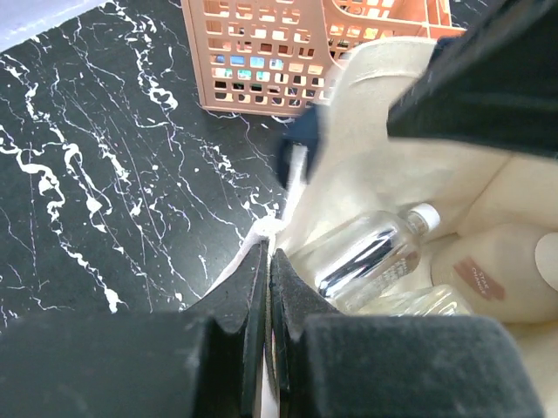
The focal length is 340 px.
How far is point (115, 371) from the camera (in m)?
0.030
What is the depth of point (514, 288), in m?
0.287
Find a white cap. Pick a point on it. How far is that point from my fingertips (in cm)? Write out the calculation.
Where the fingertips would meet: pixel (268, 254), depth ≈ 14.9 cm
White cap: pixel (425, 211), depth ≈ 33.6 cm
Forward = object depth - fingertip depth = 33.6 - 14.9 = 18.7 cm
Right of the fingertips ≈ 15.2 cm
Down from the fingertips ≈ -1.9 cm
Distance = √(forward² + right² + down²) = √(18.7² + 15.2² + (-1.9)²) = 24.2 cm
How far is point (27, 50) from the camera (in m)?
0.439
